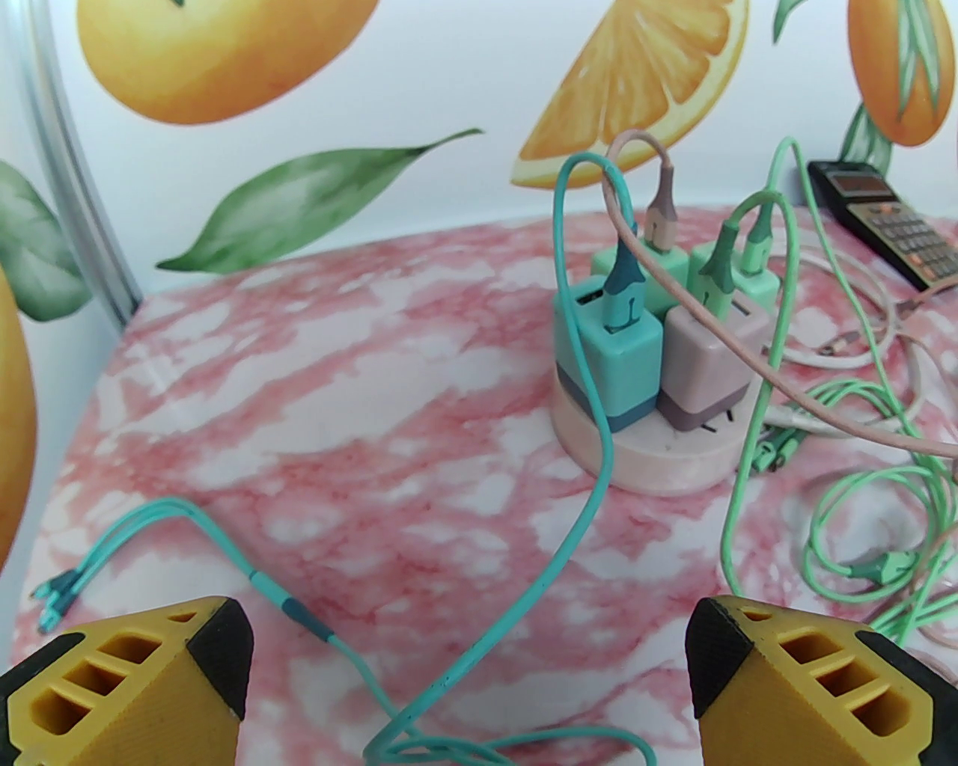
If air were blown at the round pale socket at (x=644, y=456) from the outside inward toward the photo's middle, which way would the round pale socket at (x=644, y=456) be pushed, left or right?
[A] left
[B] right
A
Where should a text box go to avoid covering the mauve plug at (x=707, y=359), left or right?
[A] right
[B] left
B
If the camera pans left, will the mauve plug at (x=707, y=359) drift toward the middle of the frame?
[A] no
[B] yes
A
